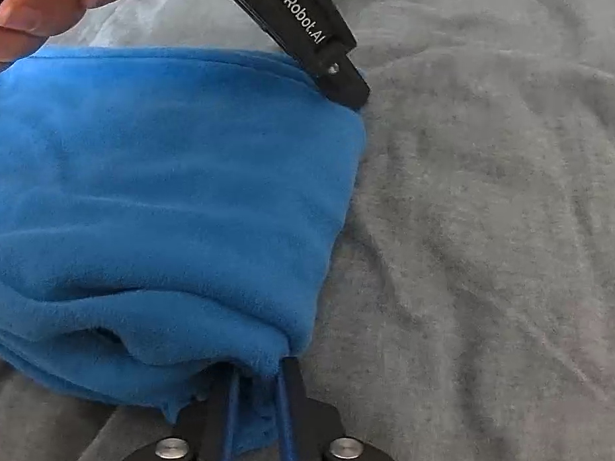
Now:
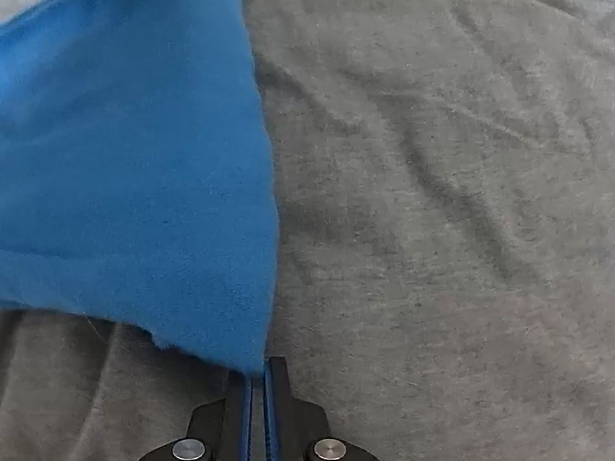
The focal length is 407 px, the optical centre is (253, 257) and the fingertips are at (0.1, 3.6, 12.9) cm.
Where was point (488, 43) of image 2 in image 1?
[597, 255]
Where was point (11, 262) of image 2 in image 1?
[23, 308]
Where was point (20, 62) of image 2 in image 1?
[111, 102]
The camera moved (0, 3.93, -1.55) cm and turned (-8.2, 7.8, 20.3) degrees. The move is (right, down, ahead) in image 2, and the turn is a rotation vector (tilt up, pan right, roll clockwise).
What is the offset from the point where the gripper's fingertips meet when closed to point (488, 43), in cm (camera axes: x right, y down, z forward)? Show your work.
Same point in image 1: (597, 255)
Lens distortion: too large to triangulate
Estimated depth ≈ 15.9 cm
Right of the camera ≈ 11.8 cm
Down from the camera ≈ -10.8 cm
Offset = (right, down, depth) - fingertips = (11.8, -10.8, 15.9) - (0.1, 3.6, 12.9) = (11.7, -14.4, 3.0) cm
If I closed now, would that point be between the fingertips? no
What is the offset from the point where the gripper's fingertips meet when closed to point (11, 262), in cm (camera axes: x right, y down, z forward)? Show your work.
Same point in image 1: (23, 308)
Lens distortion: too large to triangulate
Estimated depth ≈ 13.5 cm
Right of the camera ≈ -9.2 cm
Down from the camera ≈ 0.2 cm
Offset = (right, down, depth) - fingertips = (-9.2, 0.2, 13.5) - (0.1, 3.6, 12.9) = (-9.3, -3.4, 0.6) cm
If I closed now, would that point be between the fingertips? no
